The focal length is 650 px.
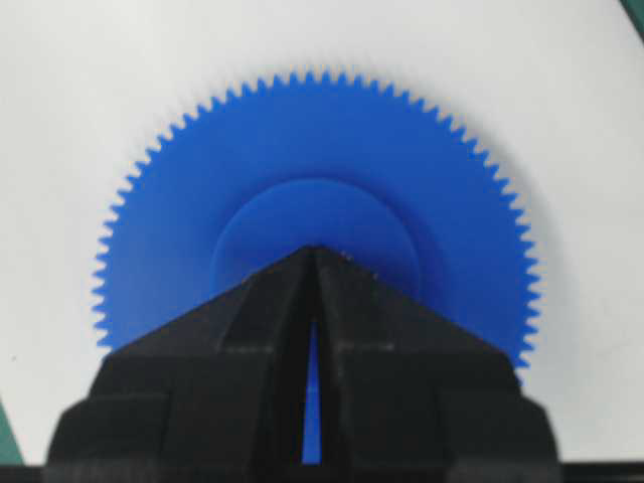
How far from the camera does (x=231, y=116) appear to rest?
0.17m

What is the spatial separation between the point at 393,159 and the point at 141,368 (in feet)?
0.35

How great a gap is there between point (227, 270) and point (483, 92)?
0.08m

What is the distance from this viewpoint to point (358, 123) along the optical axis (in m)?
0.17

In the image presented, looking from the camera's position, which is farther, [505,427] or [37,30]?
[37,30]

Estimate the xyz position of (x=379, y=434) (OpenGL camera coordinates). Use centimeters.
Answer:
(0.7, -2.0, -7.0)

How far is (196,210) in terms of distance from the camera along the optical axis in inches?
6.80

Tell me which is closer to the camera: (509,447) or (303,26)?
(509,447)

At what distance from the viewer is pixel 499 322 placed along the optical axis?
172mm

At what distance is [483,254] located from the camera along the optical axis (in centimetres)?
17.1

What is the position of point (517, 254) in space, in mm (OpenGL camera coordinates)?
(52, -1, -171)

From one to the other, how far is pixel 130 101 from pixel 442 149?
3.46 inches

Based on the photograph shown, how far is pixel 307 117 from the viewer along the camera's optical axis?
17.2 centimetres

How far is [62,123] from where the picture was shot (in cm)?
18.6

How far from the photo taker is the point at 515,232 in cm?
17.1

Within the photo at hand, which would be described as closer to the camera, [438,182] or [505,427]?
[505,427]

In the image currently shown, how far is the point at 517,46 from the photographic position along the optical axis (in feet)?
0.57

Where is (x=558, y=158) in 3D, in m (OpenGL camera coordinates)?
(0.064, 0.025, -0.174)

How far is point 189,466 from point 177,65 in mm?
142

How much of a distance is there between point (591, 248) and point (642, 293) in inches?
0.71

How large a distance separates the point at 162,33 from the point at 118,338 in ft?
0.28
